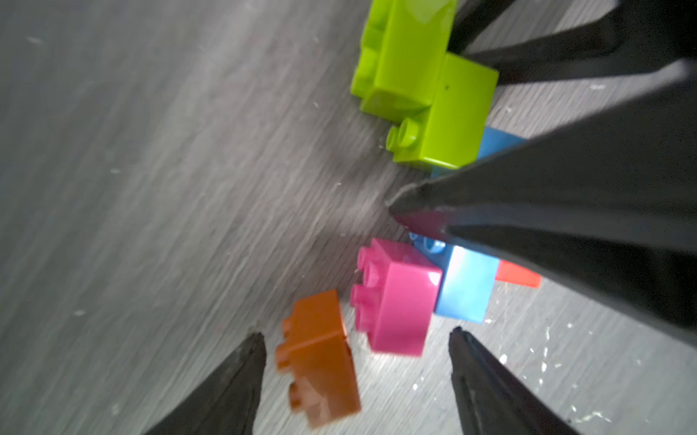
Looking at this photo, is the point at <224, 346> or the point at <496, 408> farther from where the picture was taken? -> The point at <224, 346>.
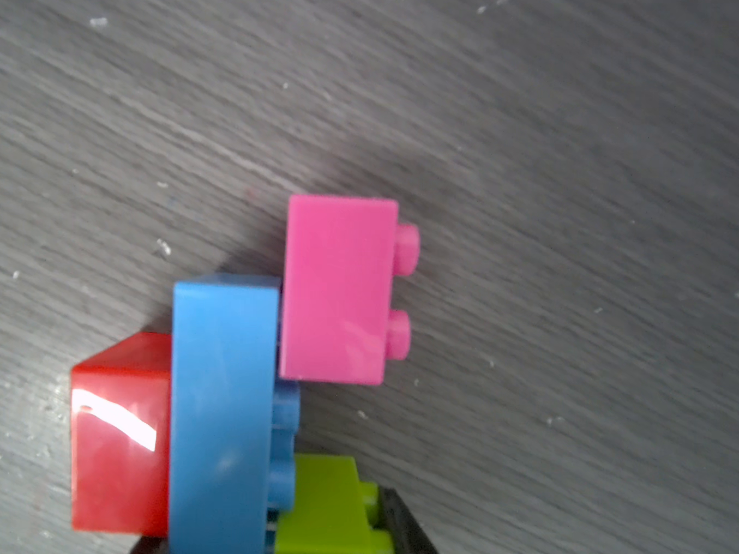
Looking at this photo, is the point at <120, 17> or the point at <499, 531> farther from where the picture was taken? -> The point at <499, 531>.
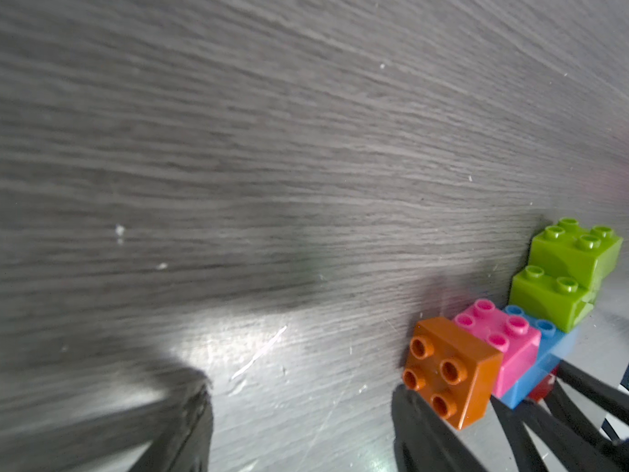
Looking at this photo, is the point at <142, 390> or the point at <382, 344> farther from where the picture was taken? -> The point at <382, 344>.
